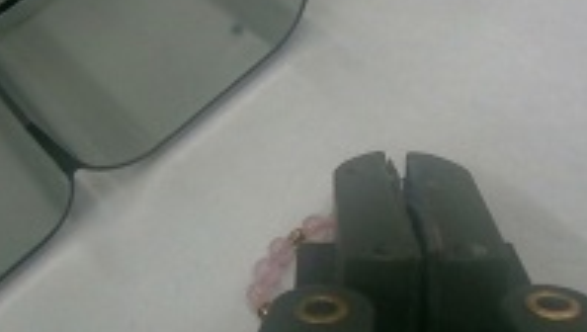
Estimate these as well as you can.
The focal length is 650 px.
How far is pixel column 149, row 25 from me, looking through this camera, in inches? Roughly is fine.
6in
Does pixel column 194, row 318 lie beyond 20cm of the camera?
no
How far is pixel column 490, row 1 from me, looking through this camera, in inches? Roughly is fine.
5in
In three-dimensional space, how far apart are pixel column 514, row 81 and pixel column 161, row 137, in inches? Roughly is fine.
3in
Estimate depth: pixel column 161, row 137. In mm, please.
133mm
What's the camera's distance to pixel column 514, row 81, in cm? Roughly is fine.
12cm
